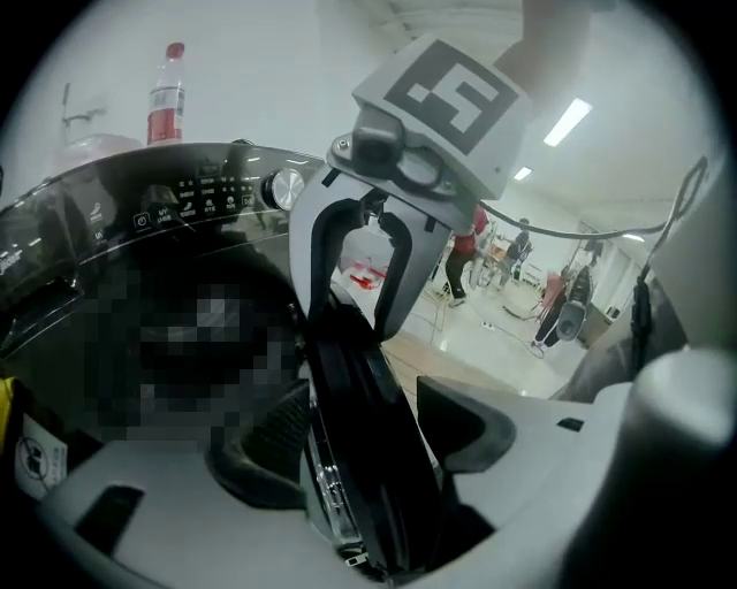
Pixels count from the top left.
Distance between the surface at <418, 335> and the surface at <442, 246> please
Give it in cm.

148.6

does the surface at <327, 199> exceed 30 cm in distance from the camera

no

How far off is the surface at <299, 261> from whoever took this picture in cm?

12.6

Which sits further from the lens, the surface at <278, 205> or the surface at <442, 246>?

surface at <278, 205>

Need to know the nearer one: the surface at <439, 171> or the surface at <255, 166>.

surface at <439, 171>

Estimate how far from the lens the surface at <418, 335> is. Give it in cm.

149.5

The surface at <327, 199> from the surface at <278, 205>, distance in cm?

16.3

